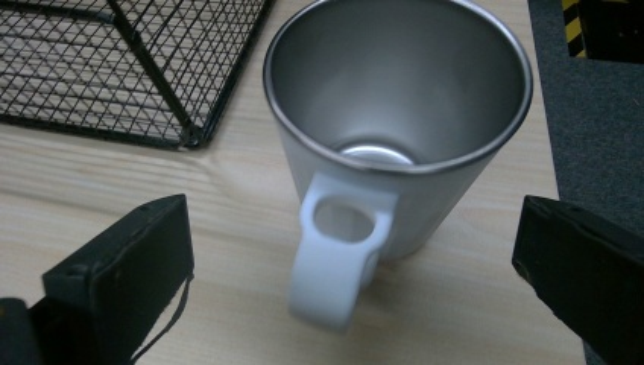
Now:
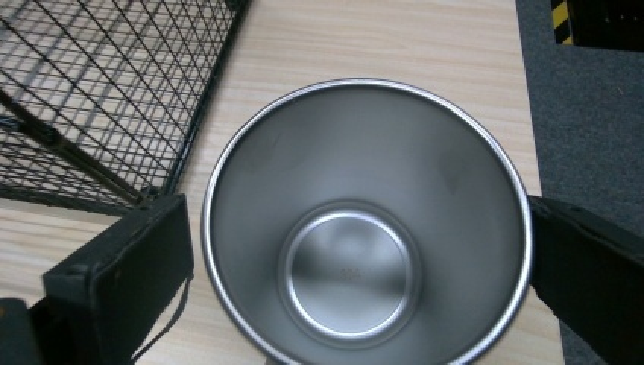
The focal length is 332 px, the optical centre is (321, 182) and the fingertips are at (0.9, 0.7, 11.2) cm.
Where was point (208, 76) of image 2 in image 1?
[247, 39]
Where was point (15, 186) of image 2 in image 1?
[79, 122]
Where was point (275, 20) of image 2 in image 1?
out of view
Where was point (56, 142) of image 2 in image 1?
[138, 43]
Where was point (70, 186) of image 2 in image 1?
[127, 117]
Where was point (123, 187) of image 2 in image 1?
[177, 106]
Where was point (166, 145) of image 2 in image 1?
[211, 83]
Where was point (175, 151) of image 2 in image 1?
[218, 90]
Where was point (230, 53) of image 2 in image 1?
[263, 26]
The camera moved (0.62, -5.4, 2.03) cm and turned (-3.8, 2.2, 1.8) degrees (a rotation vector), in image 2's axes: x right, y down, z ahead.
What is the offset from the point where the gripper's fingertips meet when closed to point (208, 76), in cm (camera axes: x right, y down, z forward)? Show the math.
Match in image 1: (247, 39)
Lens distortion: small
With the camera's turn undone = (247, 39) rotated by (3.8, -2.2, -1.8) degrees = (226, 13)
Parallax in y = 13 − 76 = -63 px
Pixels from centre = 13 − 182 = -169 px
Depth = (focal length × move down − pixels from centre × move ahead) ÷ parallax = (332 × (-5.4) − (-169) × 2.03) ÷ (-63) = (-1792.8 − (-343.07)) ÷ (-63) = -1449.73 ÷ (-63) = 23.0 cm
Right of the camera = (x − centre x) × depth ÷ focal length = (208 − 321) × 23.0 ÷ 332 = -7.8 cm
Down from the camera = (y − centre y) × depth ÷ focal length = (76 − 182) × 23.0 ÷ 332 = -7.3 cm
From the fingertips = (right, down, depth) − fingertips = (-7.8, -7.3, 23.0) − (0.9, 0.7, 11.2) = (-8.7, -8.0, 11.8) cm
Between the fingers? no
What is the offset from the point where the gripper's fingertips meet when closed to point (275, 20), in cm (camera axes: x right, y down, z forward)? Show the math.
Match in image 1: out of view, so can't triangulate
Estimated depth ≈ 27.0 cm
Right of the camera = (x − centre x) × depth ÷ focal length = (275 − 321) × 27.0 ÷ 332 = -3.7 cm
Down from the camera = (y − centre y) × depth ÷ focal length = (20 − 182) × 27.0 ÷ 332 = -13.2 cm
From the fingertips = (right, down, depth) − fingertips = (-3.7, -13.2, 27.0) − (0.9, 0.7, 11.2) = (-4.6, -13.9, 15.8) cm
Between the fingers? no
